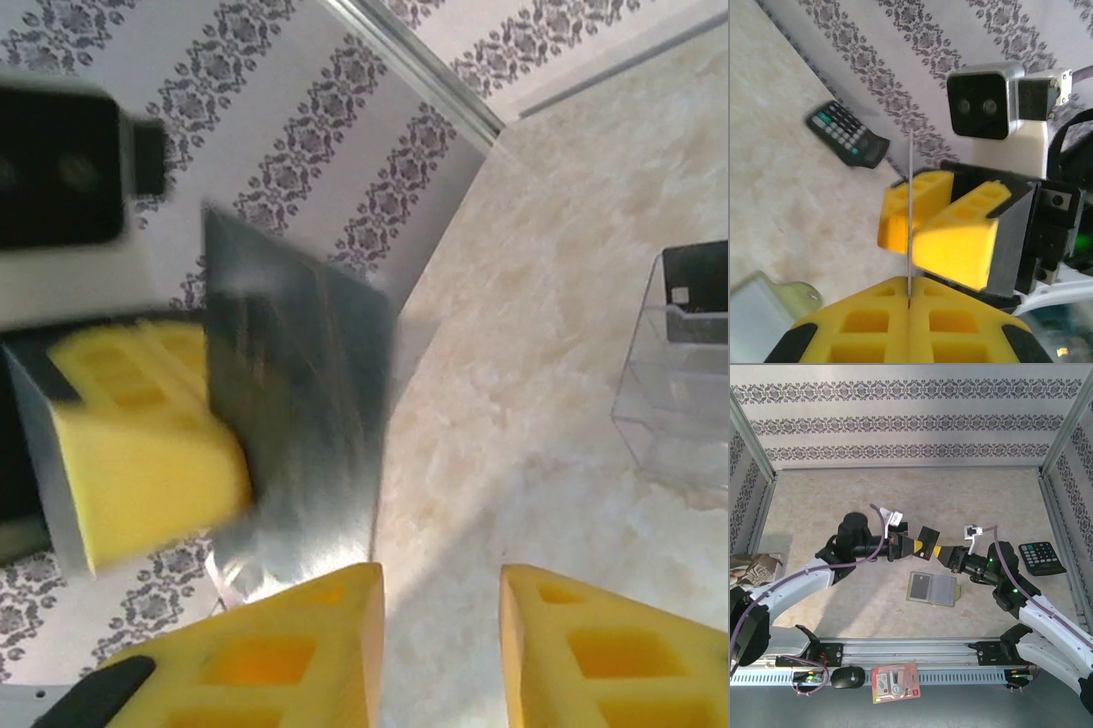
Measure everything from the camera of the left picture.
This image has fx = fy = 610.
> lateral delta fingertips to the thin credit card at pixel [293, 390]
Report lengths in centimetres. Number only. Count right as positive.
-2.5
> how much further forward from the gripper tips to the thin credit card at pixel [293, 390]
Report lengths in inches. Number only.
0.8
